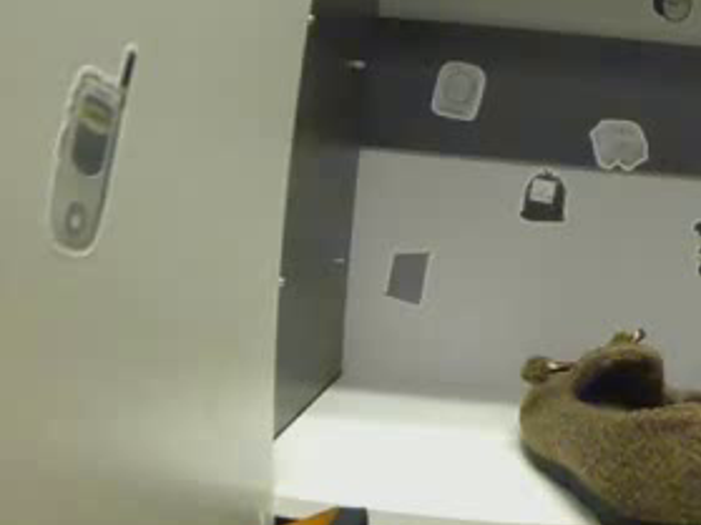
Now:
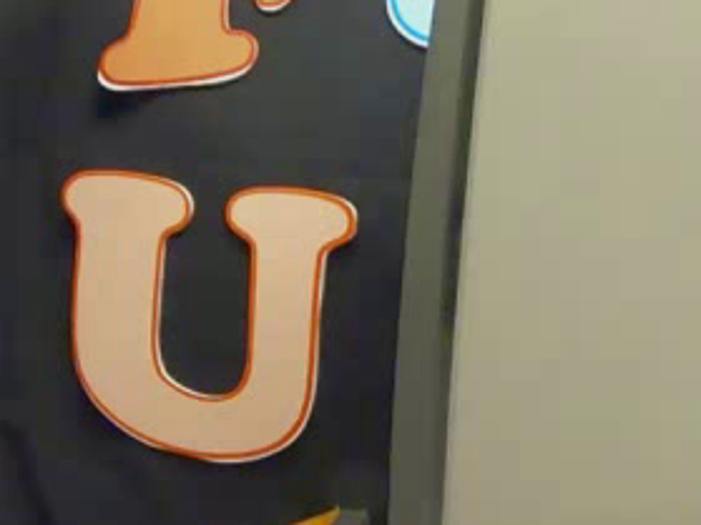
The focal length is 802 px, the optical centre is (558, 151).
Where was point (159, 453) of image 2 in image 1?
hidden
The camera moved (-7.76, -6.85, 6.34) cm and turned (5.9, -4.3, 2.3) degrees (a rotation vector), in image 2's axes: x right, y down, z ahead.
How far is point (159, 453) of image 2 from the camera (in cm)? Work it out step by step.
Same point in image 1: hidden, so can't triangulate
Depth ≈ 66.2 cm
